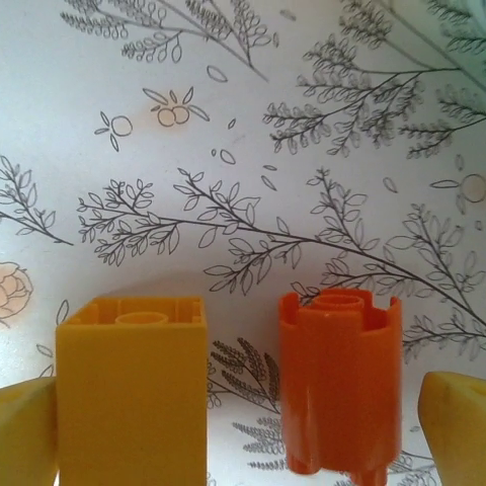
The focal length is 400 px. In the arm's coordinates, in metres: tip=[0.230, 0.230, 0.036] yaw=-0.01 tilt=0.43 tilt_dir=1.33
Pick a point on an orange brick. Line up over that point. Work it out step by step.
Orange brick: pixel (338, 380)
Going straight down, the gripper lands at: (236, 360)
Gap right in the picture ≈ 0.021 m
Gap up in the picture ≈ 0.002 m
Picture right, in the arm's axes = (cos(yaw), sin(yaw)) = (cos(-0.01), sin(-0.01)) = (1.000, -0.010)
Picture up, in the arm's axes = (-sin(yaw), cos(yaw)) = (0.010, 1.000)
Move = gap right × picture right + gap up × picture up = 0.021 × (1.000, -0.010) + 0.002 × (0.010, 1.000) = (0.021, 0.002) m
Target = tip + move = (0.230, 0.230) + (0.021, 0.002) = (0.251, 0.232) m
Distance to move = √(0.021² + 0.002²) = 0.021 m
Lined up to begin with (within 0.02 m)? 0.021 ≥ 0.02, so no
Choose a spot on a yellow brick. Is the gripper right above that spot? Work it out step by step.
Yellow brick: pixel (132, 389)
Going straight down, the gripper lands at: (236, 360)
Gap right in the picture ≈ -0.025 m
Gap up in the picture ≈ 0.006 m (measured parallel to the ground, though from here the point appears below the landing spot)
Picture right, in the arm's axes = (cos(yaw), sin(yaw)) = (cos(-0.01), sin(-0.01)) = (1.000, -0.010)
Picture up, in the arm's axes = (-sin(yaw), cos(yaw)) = (0.010, 1.000)
Move = gap right × picture right + gap up × picture up = -0.025 × (1.000, -0.010) + 0.006 × (0.010, 1.000) = (-0.025, 0.006) m
Target = tip + move = (0.230, 0.230) + (-0.025, 0.006) = (0.205, 0.236) m
Distance to move = √((-0.025)² + 0.006²) = 0.026 m
Lined up (within 0.02 m)? 0.026 ≥ 0.02, so no
